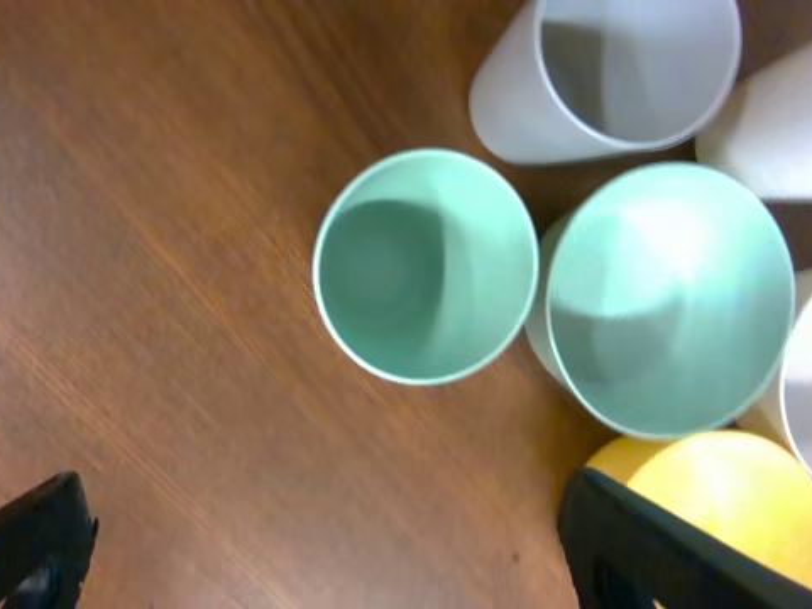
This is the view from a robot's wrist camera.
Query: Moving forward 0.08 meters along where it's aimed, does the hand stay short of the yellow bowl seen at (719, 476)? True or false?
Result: true
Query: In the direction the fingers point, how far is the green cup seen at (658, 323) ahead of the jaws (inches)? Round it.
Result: 7 inches along the approach axis.
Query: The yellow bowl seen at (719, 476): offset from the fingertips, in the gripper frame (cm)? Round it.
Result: You'd move 20 centimeters right, 13 centimeters down and 14 centimeters forward.
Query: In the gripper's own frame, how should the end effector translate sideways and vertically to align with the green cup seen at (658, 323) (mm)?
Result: The sideways and vertical offset from the gripper's axis to the green cup seen at (658, 323) is 169 millimeters right and 61 millimeters down.
